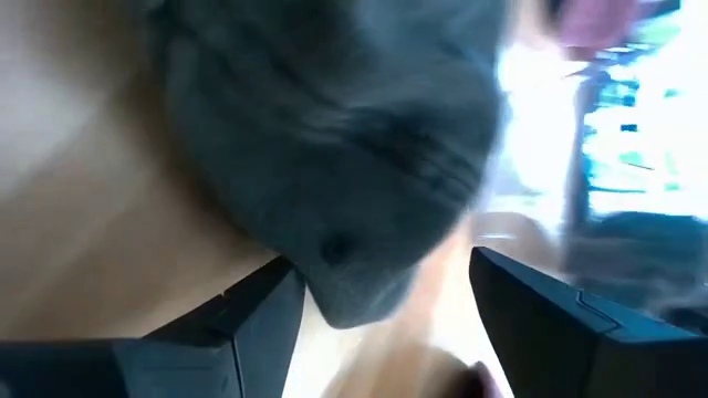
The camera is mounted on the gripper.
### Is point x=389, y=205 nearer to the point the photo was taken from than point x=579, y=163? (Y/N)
Y.

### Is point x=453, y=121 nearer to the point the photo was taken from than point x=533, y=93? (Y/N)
Y.

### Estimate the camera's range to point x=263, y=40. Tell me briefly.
76 millimetres, roughly.

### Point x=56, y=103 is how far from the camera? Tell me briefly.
Depth: 72 millimetres.

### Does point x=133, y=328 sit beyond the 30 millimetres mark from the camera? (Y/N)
Y.

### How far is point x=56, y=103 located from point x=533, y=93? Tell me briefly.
Roughly 354 millimetres in a straight line.

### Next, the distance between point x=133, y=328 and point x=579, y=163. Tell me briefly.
About 537 millimetres.

